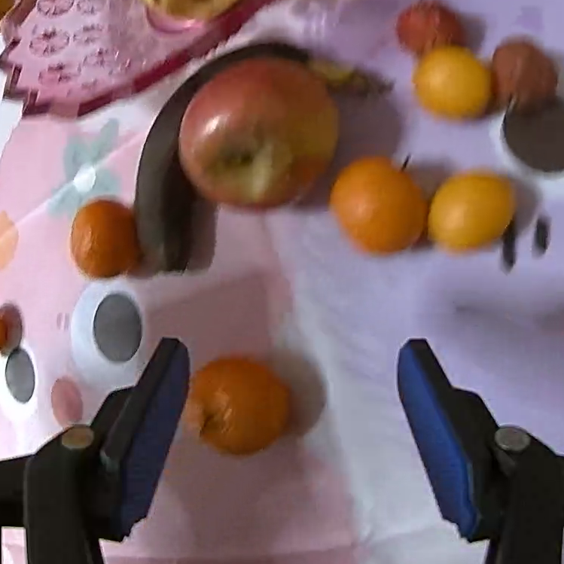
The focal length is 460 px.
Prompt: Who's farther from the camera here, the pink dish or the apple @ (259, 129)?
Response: the pink dish

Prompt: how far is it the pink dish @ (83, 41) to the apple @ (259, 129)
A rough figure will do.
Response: about 195 millimeters

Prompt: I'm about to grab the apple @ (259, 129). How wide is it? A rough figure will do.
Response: about 66 millimeters

